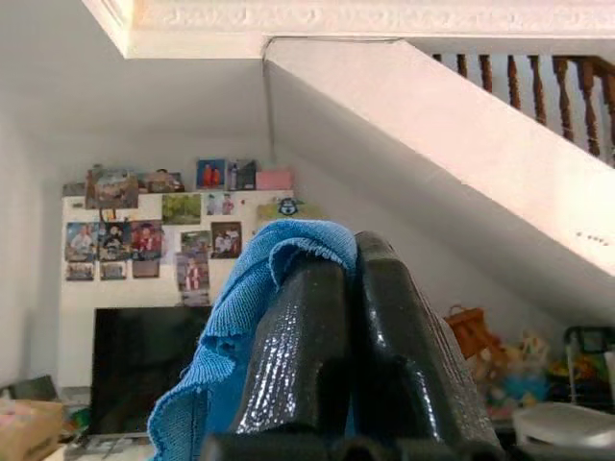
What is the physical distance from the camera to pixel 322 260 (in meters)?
0.08

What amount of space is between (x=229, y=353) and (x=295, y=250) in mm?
26

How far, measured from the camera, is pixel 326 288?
0.07 m

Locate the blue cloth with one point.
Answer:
(241, 326)

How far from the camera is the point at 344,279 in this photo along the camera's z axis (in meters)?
0.07

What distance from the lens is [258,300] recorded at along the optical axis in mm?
80

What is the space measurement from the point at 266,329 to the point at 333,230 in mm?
25

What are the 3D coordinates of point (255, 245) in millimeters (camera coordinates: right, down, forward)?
(-11, 4, 83)

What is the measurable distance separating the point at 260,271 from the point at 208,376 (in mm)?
25

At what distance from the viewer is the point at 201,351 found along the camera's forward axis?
0.09 metres

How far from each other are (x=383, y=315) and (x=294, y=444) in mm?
23

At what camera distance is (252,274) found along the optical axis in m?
0.08

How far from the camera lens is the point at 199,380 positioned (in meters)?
0.08

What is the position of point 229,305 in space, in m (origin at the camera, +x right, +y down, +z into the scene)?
(-0.016, 0.017, 0.081)

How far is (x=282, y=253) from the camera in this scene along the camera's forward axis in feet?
0.25
